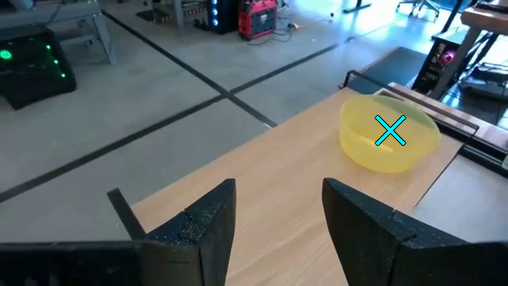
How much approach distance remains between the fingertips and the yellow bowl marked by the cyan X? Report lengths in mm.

260 mm

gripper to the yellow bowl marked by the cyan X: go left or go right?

Right

